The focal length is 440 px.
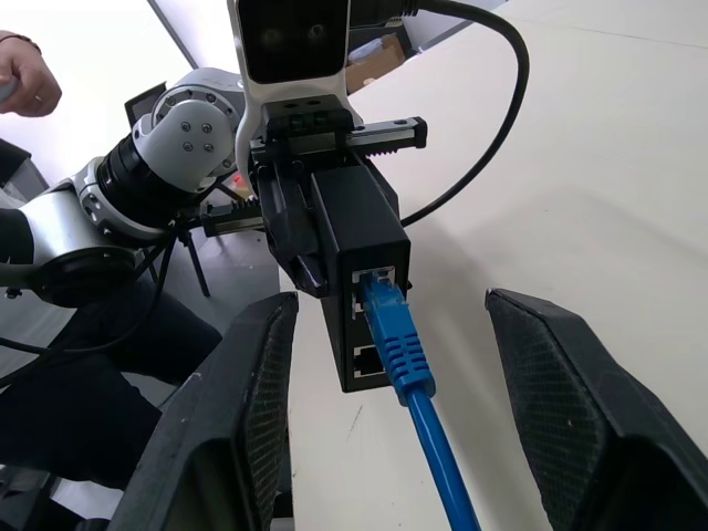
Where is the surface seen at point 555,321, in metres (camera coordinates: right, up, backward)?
(0.037, -0.010, -0.077)

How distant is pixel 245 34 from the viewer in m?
0.146

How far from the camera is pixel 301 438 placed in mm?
249

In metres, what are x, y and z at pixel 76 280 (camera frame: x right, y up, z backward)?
(-0.171, -0.010, -0.273)

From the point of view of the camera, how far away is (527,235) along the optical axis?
28.0 cm

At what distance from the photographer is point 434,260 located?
0.301 meters

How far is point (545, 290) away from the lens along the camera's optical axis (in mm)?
243

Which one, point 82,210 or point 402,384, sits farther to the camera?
point 82,210

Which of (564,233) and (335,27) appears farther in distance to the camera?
(564,233)

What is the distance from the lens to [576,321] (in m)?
0.076

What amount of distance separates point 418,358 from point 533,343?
24 millimetres

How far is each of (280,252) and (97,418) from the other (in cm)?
61.7

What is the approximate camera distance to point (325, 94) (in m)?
0.179

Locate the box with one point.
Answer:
[356,266]

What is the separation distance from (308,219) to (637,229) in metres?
0.203

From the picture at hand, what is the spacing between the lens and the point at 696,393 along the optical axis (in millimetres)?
174

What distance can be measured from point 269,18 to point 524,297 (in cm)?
12.0

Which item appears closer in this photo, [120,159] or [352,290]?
[352,290]
